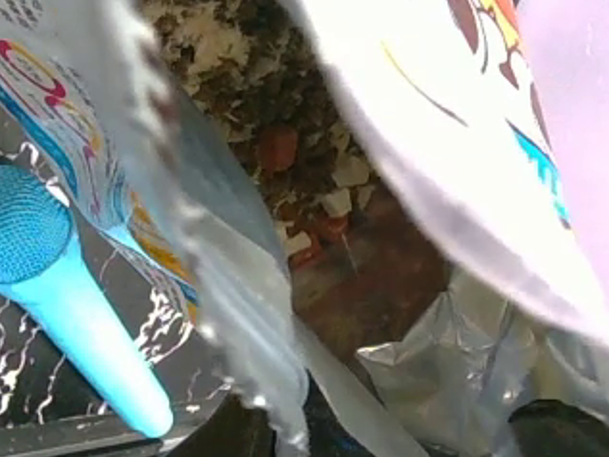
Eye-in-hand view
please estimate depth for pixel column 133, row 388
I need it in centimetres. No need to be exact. 42 cm.
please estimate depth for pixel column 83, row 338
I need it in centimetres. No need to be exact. 37 cm.
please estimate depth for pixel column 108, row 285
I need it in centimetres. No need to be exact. 42 cm.
